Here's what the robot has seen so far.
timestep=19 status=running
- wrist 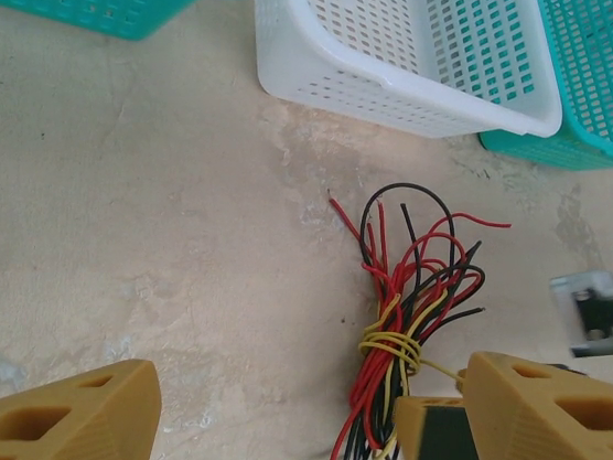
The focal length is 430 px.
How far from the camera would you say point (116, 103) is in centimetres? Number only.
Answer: 25.4
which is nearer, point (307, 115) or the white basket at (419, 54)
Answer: point (307, 115)
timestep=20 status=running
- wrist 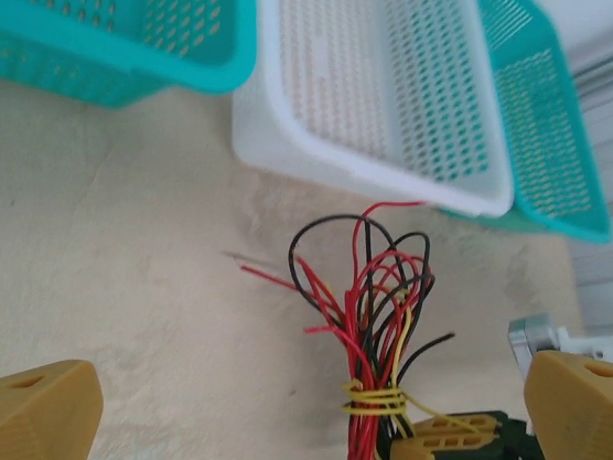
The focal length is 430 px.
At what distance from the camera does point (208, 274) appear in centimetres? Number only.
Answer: 29.2
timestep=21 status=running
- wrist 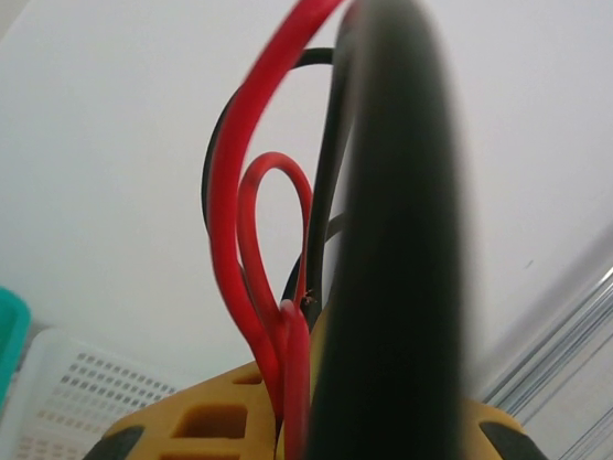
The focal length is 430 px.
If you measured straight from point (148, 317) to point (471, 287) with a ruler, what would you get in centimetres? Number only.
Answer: 53.3
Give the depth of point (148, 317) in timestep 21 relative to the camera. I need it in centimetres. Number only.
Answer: 58.6
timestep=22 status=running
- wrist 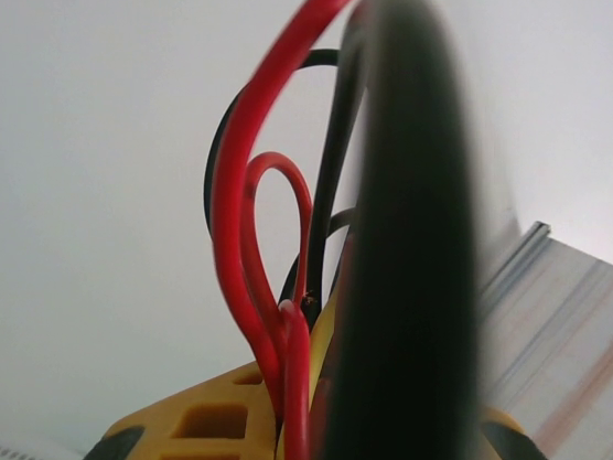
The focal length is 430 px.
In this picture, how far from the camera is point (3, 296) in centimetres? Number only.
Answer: 49.8
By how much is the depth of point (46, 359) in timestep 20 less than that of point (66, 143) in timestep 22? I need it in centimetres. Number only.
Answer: 25.2
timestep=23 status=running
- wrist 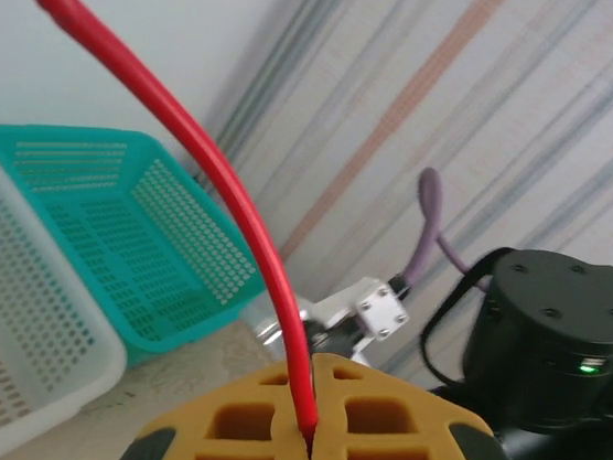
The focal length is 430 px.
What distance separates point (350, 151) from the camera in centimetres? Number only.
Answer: 77.9
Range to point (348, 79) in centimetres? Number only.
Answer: 76.0
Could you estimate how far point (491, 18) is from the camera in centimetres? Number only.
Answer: 63.9
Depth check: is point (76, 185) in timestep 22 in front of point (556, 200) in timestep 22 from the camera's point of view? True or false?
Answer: true
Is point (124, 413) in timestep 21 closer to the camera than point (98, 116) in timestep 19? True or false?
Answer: false
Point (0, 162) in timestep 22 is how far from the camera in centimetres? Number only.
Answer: 44.8
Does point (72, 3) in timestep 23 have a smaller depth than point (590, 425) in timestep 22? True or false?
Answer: true
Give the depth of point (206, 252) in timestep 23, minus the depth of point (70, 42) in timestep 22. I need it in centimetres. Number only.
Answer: 21.9
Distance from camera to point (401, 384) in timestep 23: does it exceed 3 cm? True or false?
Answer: true
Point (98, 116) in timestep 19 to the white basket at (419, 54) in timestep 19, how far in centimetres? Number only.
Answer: 31.7
